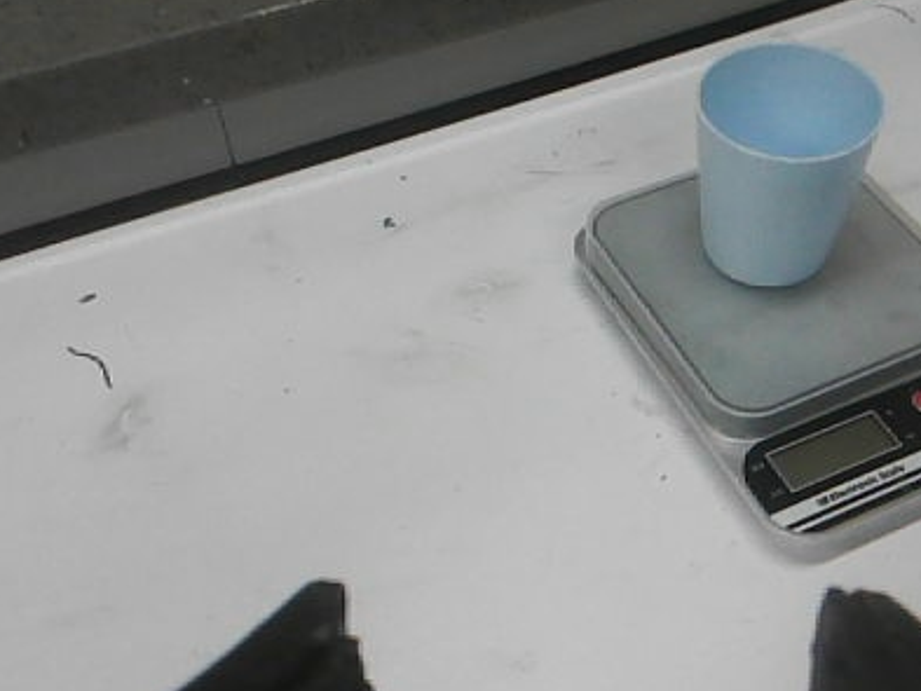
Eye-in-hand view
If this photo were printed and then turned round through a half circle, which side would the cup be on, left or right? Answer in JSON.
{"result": "left"}

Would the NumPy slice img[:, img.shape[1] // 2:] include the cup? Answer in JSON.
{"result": "yes"}

